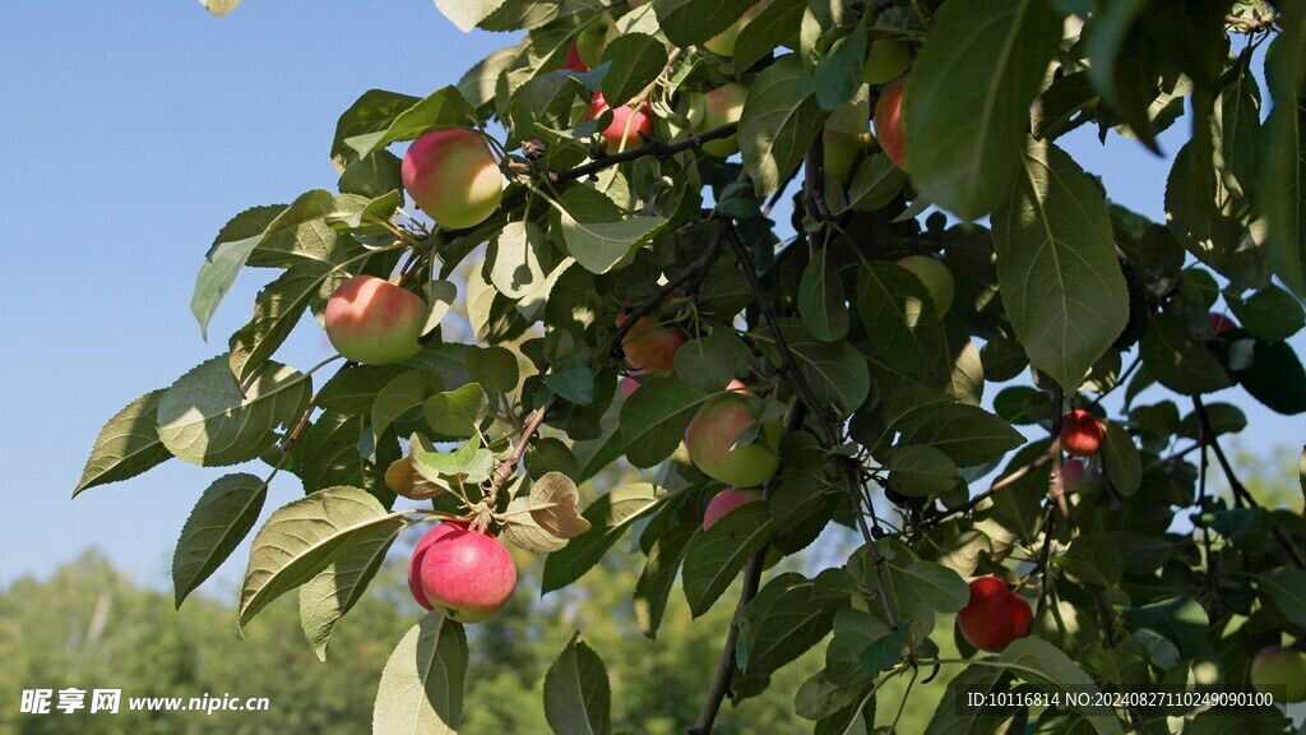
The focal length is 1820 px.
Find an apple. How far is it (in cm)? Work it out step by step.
Pixel: (723, 437)
Edge pixels: (702, 406), (765, 480)
Size in the image = √((765 − 702)² + (480 − 406)²) = 97 px
True size ≈ 5.4 cm
Depth = focal length × true size / size in the image = 1820 × 5.4 / 97 = 101.3 cm
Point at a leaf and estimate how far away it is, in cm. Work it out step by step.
Pixel: (1057, 266)
Edge pixels: (1042, 143), (1077, 386)
Size in the image = √((1077 − 1042)² + (386 − 143)²) = 246 px
True size ≈ 11.5 cm
Depth = focal length × true size / size in the image = 1820 × 11.5 / 246 = 85.1 cm
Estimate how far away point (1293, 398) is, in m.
1.279
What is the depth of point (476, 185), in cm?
90.7
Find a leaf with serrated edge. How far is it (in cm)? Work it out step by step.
Pixel: (308, 541)
Edge pixels: (240, 591), (371, 495)
Size in the image = √((371 − 240)² + (591 − 495)²) = 162 px
True size ≈ 8.2 cm
Depth = focal length × true size / size in the image = 1820 × 8.2 / 162 = 92.1 cm
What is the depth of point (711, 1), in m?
0.884
